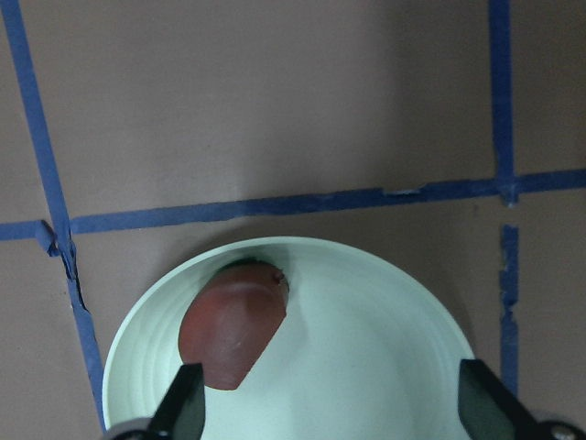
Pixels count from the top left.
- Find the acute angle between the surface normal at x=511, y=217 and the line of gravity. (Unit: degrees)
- 0°.
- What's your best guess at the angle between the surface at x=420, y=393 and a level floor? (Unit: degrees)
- 27°.
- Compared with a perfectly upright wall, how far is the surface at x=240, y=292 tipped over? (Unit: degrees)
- 55°.
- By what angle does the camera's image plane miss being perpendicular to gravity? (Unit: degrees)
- 13°.
